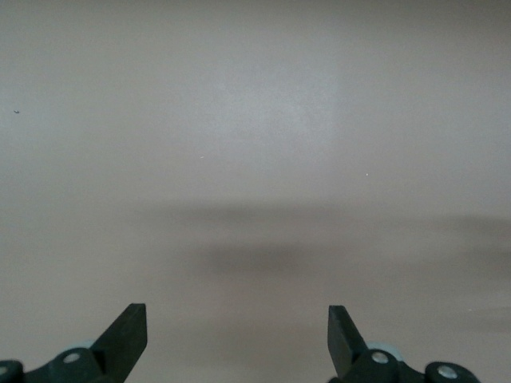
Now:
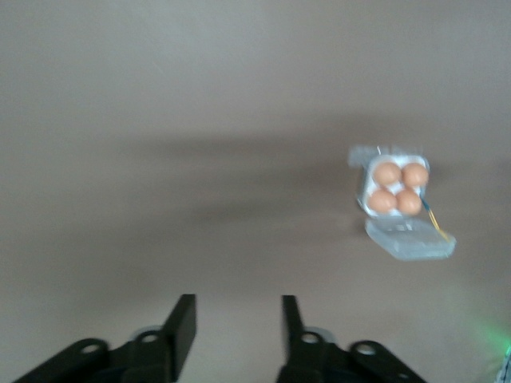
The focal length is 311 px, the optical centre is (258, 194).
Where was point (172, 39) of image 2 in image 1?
[379, 150]
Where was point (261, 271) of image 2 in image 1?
[437, 355]
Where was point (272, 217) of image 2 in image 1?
[451, 300]
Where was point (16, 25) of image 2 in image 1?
[271, 145]
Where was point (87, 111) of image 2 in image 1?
[307, 204]
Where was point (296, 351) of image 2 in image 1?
on the gripper
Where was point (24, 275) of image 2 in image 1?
[231, 338]
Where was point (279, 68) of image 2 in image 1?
[465, 170]
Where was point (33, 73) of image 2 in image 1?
[274, 176]
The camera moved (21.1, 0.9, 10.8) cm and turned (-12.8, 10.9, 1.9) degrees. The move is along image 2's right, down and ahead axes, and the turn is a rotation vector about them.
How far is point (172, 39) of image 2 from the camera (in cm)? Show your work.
Same point in image 1: (379, 150)
Lens distortion: small
With the camera's turn undone = (379, 150) rotated by (12.8, -10.9, -1.9) degrees = (317, 77)
Disparity in x = 317 - 172 = 145 px
Pixels from centre = 317 - 258 = 59 px
Depth = (focal length * move right - pixels from centre * move ahead) / disparity = (311 * 21.1 - 59 * 10.8) / 145 = (6562.1 - 637.2) / 145 = 5924.9 / 145 = 40.9 cm
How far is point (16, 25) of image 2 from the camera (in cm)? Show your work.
Same point in image 1: (271, 145)
Lens distortion: small
With the camera's turn undone = (271, 145) rotated by (12.8, -10.9, -1.9) degrees = (207, 69)
Disparity in x = 207 - 16 = 191 px
Pixels from centre = 207 - 258 = -51 px
Depth = (focal length * move right - pixels from centre * move ahead) / disparity = (311 * 21.1 - (-51) * 10.8) / 191 = (6562.1 - (-550.8)) / 191 = 7112.9 / 191 = 37.2 cm
